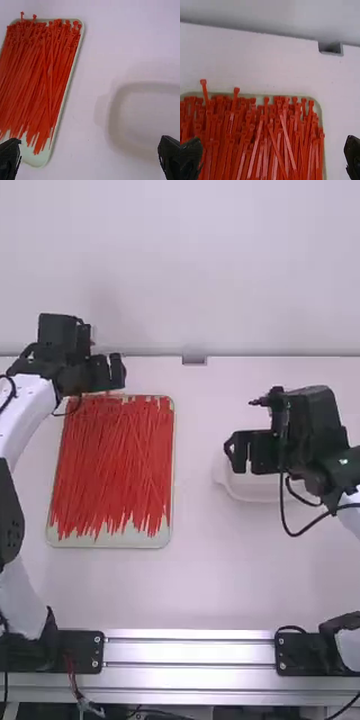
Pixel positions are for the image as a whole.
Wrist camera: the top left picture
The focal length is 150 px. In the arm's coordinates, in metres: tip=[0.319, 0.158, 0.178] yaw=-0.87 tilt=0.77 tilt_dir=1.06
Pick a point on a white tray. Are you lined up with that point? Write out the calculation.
White tray: pixel (118, 113)
Spot straight below the gripper: (125, 135)
Gap right in the picture ≈ -0.011 m
Gap up in the picture ≈ 0.043 m
Picture right, in the arm's axes = (cos(yaw), sin(yaw)) = (cos(-0.87), sin(-0.87)) = (0.645, -0.764)
Picture up, in the arm's axes = (-sin(yaw), cos(yaw)) = (0.764, 0.645)
Move = gap right * picture right + gap up * picture up = -0.011 * (0.645, -0.764) + 0.043 * (0.764, 0.645) = (0.026, 0.036) m
Target = tip + move = (0.319, 0.158) + (0.026, 0.036) = (0.345, 0.194) m
Distance to move = sqrt(0.026^2 + 0.036^2) = 0.044 m
Lined up (within 0.02 m)? 0.044 >= 0.02, so no
